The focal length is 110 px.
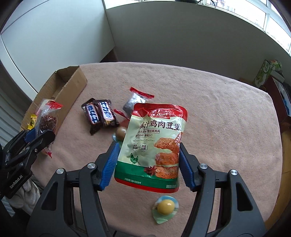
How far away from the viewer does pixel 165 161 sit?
0.093 meters

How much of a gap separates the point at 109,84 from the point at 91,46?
437mm

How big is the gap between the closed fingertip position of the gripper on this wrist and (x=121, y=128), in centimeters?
8.2

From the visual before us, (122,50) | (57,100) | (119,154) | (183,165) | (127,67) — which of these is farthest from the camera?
(122,50)

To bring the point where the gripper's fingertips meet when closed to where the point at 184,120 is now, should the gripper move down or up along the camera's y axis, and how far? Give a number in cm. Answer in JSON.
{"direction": "up", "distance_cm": 3.1}

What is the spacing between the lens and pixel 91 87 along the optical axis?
0.954 ft

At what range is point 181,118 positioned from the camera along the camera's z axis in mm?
116

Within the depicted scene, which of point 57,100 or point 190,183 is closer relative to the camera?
point 190,183

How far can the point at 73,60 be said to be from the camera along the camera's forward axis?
1.372 feet

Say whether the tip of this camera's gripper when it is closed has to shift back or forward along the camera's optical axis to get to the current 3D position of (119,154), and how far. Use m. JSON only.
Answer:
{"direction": "back", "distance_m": 0.022}

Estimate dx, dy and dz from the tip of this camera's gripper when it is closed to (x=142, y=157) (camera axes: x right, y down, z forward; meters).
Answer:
(-0.004, 0.003, -0.030)

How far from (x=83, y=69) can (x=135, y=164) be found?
0.406m

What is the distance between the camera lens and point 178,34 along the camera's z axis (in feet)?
1.717

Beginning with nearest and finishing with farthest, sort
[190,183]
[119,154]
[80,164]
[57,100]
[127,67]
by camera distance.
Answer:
[190,183]
[119,154]
[80,164]
[57,100]
[127,67]

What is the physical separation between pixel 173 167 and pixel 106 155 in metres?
0.059

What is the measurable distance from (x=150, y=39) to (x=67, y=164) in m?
0.754

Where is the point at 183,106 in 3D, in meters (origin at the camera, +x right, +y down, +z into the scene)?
(0.079, -0.019, 0.225)

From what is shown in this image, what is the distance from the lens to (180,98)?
236 mm

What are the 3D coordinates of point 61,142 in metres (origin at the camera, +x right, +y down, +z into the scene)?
(-0.204, 0.067, 0.207)

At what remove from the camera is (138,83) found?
27.4 centimetres

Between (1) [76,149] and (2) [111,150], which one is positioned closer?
(2) [111,150]

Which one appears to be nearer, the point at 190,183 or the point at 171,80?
the point at 190,183

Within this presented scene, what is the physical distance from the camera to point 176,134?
0.346ft

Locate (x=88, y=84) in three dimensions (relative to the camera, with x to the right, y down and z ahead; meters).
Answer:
(-0.175, -0.093, 0.302)

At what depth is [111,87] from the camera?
27.8cm

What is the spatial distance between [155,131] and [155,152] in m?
0.021

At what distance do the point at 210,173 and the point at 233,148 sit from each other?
16.2 centimetres
